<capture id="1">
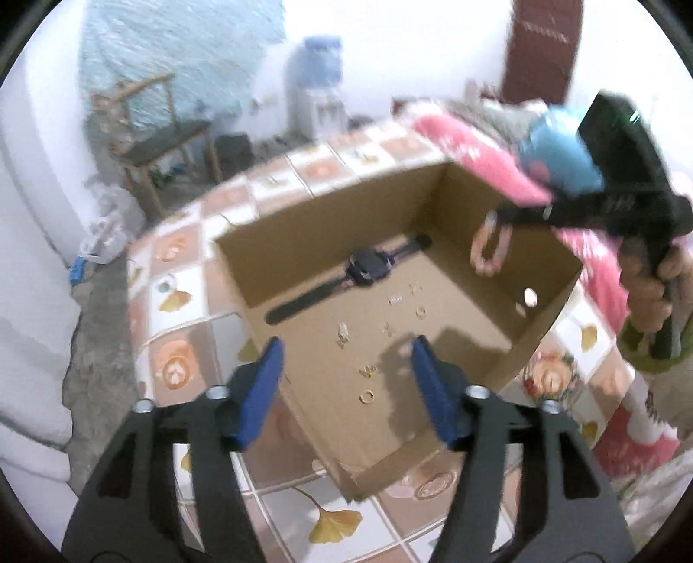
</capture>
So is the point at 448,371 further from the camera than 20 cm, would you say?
no
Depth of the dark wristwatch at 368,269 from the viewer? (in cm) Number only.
31.6
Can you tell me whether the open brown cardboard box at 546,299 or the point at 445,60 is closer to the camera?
open brown cardboard box at 546,299
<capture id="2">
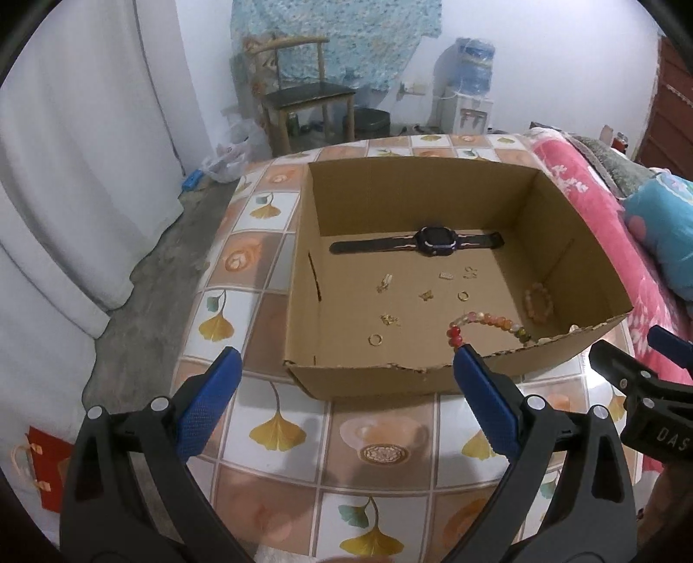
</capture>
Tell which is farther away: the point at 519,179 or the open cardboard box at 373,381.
point at 519,179
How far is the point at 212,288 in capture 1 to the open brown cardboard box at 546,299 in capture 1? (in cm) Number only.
42.4
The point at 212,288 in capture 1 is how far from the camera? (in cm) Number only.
31.1
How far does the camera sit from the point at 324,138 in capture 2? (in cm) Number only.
155.6
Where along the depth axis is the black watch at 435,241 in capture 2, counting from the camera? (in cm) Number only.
32.0
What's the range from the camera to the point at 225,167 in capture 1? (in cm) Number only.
119.8
